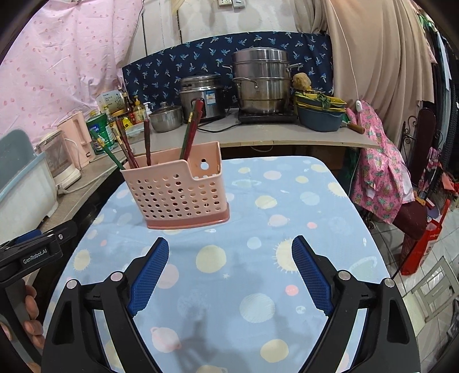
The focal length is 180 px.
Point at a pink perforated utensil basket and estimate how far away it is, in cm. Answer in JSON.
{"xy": [175, 193], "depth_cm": 30.4}
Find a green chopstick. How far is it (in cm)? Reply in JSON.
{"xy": [94, 135], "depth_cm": 21.5}
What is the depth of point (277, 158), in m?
0.548
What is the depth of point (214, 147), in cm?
32.1
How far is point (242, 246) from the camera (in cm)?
29.9
